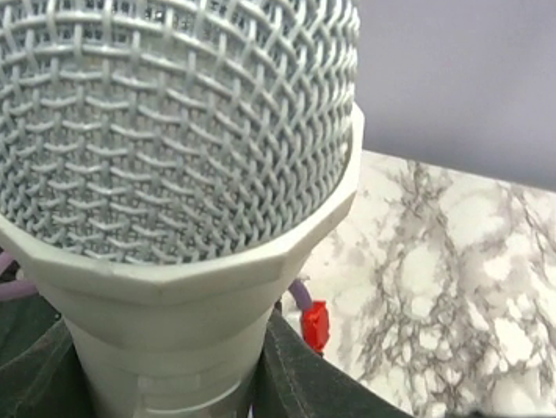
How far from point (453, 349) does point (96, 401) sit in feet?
2.053

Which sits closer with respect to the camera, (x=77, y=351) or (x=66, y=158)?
(x=66, y=158)

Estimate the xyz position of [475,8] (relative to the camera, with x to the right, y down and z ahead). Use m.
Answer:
(0.232, -0.238, 0.770)

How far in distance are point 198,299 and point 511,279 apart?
75.7 centimetres

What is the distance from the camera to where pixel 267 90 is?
0.062m

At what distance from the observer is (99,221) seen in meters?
0.064

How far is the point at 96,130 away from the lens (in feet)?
0.194

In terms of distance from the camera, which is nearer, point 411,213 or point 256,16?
point 256,16

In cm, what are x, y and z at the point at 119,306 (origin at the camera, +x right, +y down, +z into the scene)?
(-1.9, 1.2, 7.1)

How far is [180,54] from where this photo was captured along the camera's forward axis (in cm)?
5.6

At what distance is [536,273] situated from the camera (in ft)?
2.565

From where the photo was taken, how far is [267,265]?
0.234 feet

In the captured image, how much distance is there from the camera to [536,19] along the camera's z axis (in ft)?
2.537

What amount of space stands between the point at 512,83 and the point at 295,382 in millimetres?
821

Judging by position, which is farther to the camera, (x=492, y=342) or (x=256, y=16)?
(x=492, y=342)

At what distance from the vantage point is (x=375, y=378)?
0.642 m
